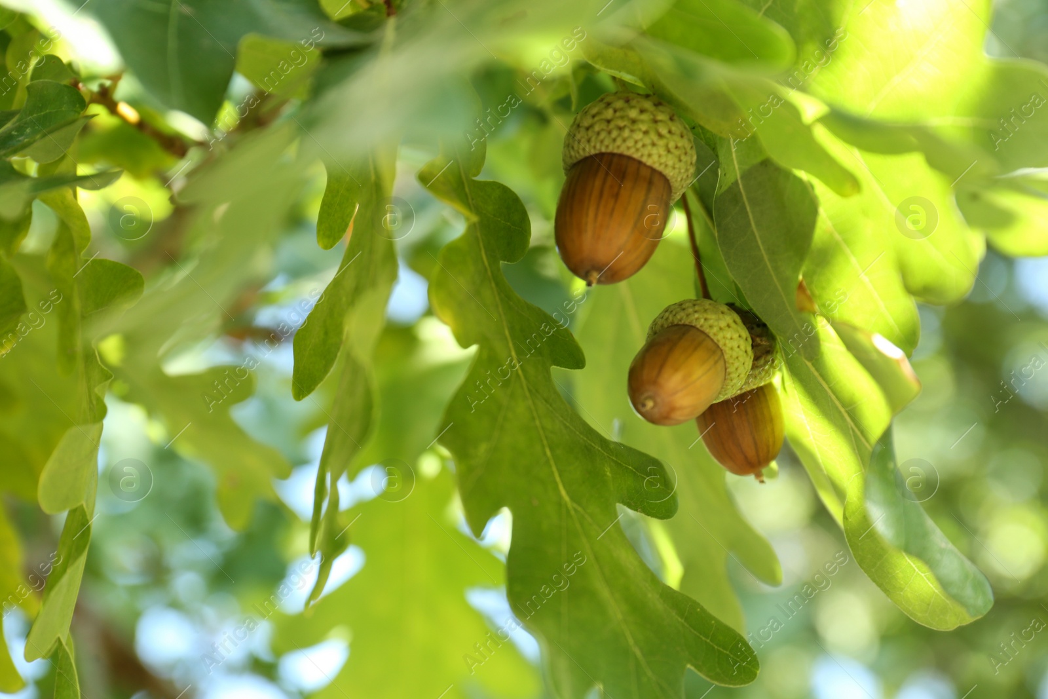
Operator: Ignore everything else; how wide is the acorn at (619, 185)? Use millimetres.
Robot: 18 millimeters
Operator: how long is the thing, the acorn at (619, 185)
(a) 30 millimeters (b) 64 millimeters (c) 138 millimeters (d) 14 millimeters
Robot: a
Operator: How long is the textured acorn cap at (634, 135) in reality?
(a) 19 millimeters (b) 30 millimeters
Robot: a
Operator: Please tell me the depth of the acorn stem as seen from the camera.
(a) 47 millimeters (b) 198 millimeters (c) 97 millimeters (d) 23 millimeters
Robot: b
